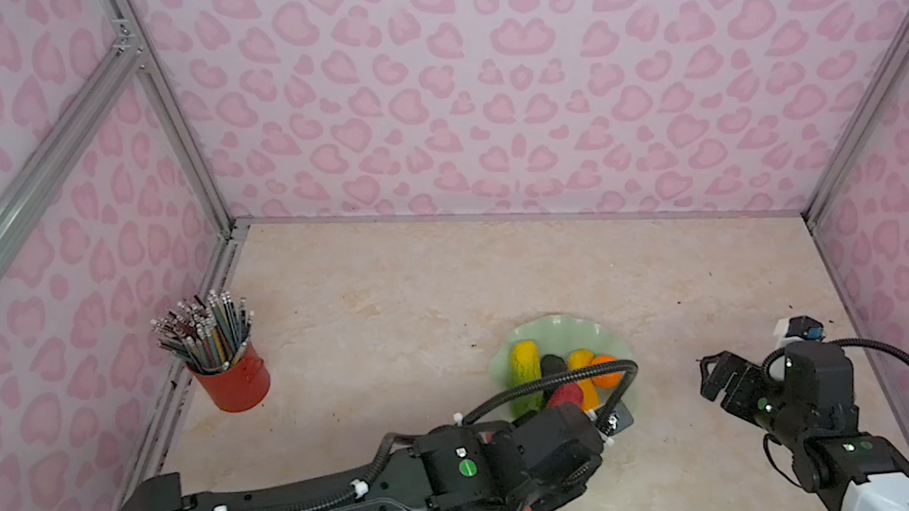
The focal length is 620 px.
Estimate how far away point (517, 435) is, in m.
0.557
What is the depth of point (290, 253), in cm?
119.5
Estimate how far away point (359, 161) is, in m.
1.167
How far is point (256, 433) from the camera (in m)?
0.946
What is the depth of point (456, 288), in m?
1.129
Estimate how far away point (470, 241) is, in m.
1.205
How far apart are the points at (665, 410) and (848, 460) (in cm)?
38.6
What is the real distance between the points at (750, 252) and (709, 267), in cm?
10.2
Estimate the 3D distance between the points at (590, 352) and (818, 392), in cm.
40.2
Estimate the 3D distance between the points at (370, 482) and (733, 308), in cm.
81.8
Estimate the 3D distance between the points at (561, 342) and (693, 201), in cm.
46.7
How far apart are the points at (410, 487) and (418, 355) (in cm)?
54.8
